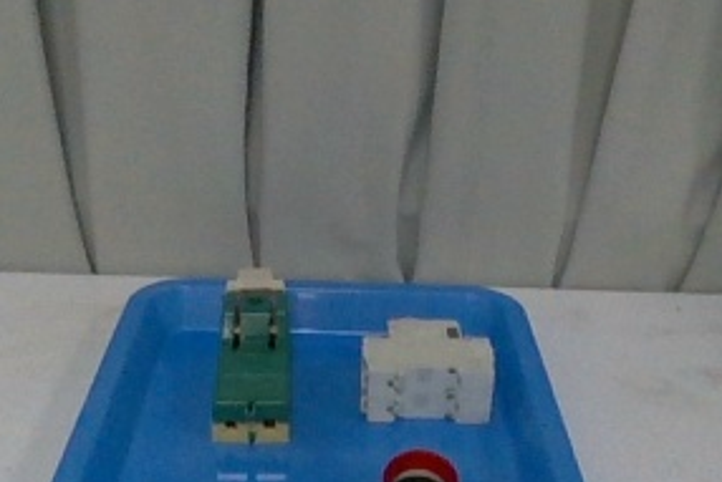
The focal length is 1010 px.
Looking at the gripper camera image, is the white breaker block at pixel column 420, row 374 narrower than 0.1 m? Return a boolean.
true
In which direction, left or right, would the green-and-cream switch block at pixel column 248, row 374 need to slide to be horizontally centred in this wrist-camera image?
right
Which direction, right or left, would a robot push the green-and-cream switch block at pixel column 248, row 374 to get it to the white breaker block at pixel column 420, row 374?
right
